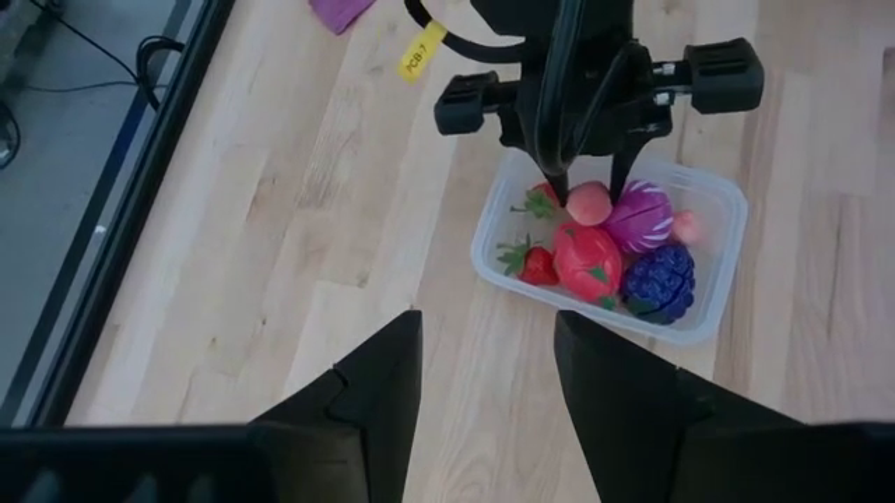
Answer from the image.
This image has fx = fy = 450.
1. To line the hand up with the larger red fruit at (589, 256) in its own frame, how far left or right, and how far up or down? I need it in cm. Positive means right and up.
[8.5, -5.3]
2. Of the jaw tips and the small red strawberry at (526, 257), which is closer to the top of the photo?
The small red strawberry at (526, 257)
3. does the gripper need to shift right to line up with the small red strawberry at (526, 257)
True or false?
True
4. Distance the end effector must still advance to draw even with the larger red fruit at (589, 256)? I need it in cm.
20.0
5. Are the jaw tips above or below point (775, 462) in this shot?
Above
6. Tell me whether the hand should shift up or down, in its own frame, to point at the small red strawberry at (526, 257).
down
